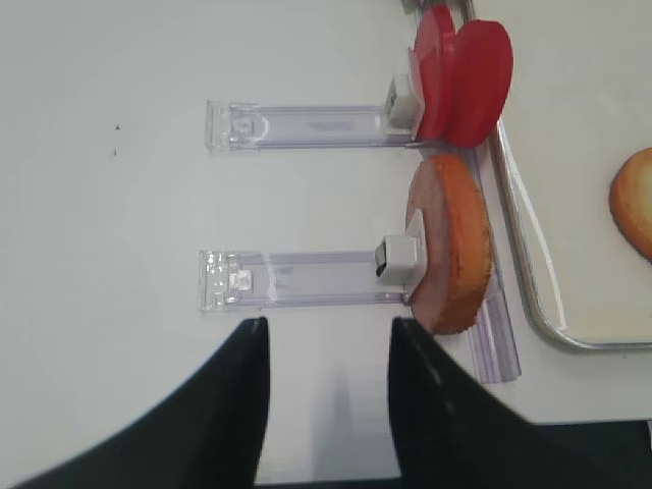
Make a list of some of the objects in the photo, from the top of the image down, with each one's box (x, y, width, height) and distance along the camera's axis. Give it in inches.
1. metal tray: [460, 0, 192, 350]; 13.5 in
2. red disc: [414, 5, 41, 136]; 12.1 in
3. red disc: [445, 20, 68, 128]; 11.5 in
4. clear plastic rail: [205, 101, 208, 52]; 14.0 in
5. round brown cookie: [406, 155, 86, 179]; 9.0 in
6. clear plastic rail: [199, 251, 204, 61]; 12.1 in
7. clear plastic rail: [469, 270, 52, 113]; 11.8 in

